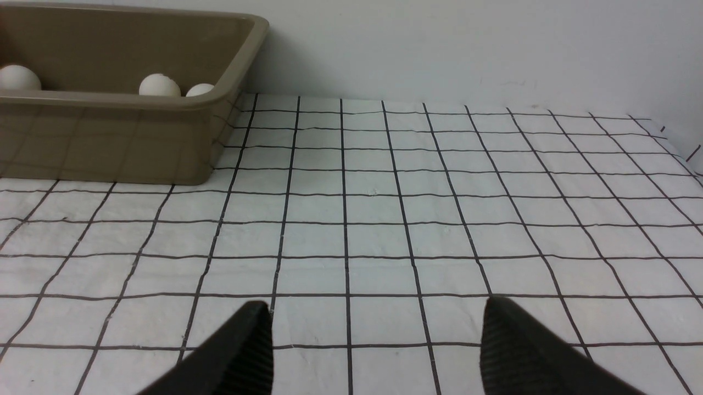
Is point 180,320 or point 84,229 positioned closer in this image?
point 180,320

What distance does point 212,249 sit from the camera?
0.36 meters

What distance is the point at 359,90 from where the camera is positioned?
579 millimetres

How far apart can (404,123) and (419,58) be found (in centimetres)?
7.9

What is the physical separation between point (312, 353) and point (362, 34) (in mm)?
373

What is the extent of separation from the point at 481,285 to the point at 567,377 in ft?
0.88

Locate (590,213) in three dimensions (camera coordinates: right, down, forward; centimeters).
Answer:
(19.1, 0.6, 41.9)

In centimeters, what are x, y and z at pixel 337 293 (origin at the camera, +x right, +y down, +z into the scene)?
(-1.6, 5.7, 32.9)

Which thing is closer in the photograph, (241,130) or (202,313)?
(202,313)

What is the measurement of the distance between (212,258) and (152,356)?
0.277 feet

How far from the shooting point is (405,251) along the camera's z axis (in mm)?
367

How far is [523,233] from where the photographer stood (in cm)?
39.2

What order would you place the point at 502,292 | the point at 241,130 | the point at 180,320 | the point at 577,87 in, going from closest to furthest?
the point at 180,320
the point at 502,292
the point at 241,130
the point at 577,87

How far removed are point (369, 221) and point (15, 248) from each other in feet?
0.83

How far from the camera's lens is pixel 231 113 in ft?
1.55

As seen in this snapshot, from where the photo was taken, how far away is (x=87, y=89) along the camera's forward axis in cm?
55.5

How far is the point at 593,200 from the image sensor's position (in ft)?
1.43

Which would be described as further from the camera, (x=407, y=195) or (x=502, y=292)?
(x=407, y=195)

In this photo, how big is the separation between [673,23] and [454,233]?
1.183ft

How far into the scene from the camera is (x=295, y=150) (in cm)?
48.2

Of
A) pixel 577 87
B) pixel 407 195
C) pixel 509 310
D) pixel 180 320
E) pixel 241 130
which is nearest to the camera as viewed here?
pixel 509 310

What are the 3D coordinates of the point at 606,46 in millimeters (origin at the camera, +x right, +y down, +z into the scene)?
(264, -173, 542)

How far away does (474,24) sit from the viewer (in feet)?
1.75
